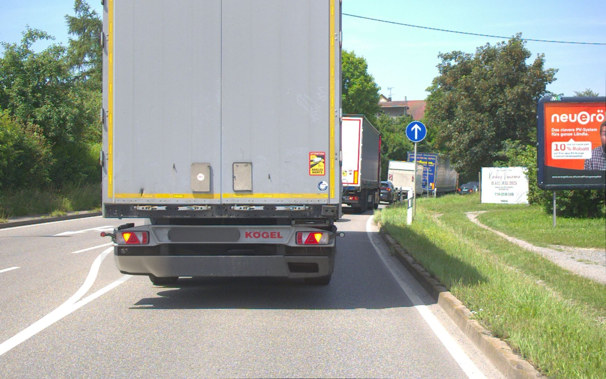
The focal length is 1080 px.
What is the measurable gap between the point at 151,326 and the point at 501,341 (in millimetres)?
3683

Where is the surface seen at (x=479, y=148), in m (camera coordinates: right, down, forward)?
(9.32, -1.90, 56.36)

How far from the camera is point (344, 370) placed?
8.27 meters

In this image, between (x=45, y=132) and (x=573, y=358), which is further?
(x=45, y=132)

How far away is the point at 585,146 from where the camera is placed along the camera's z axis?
3332cm

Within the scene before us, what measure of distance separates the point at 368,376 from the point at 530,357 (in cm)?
118

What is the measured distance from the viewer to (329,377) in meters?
8.07

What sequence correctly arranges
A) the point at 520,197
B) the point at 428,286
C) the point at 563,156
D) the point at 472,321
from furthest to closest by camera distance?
the point at 520,197, the point at 563,156, the point at 428,286, the point at 472,321

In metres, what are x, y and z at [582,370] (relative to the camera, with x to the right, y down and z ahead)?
(1.89, 1.23, 7.24)

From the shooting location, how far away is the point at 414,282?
48.9 ft

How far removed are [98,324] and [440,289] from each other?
432cm

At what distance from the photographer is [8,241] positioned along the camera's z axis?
22.2m

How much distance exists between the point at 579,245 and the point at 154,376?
22395 mm

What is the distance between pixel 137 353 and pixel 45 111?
29.1 m

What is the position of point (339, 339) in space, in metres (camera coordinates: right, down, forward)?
(0.35, 1.38, 9.75)

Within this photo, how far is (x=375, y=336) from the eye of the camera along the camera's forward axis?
10.0m

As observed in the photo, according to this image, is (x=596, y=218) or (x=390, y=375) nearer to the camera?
(x=390, y=375)

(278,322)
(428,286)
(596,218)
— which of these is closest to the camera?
(278,322)

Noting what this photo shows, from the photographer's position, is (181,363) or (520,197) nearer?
(181,363)

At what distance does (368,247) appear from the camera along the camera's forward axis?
2180 cm

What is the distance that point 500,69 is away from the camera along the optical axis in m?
57.6

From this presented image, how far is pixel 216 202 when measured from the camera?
37.3ft

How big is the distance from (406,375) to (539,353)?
1.03m
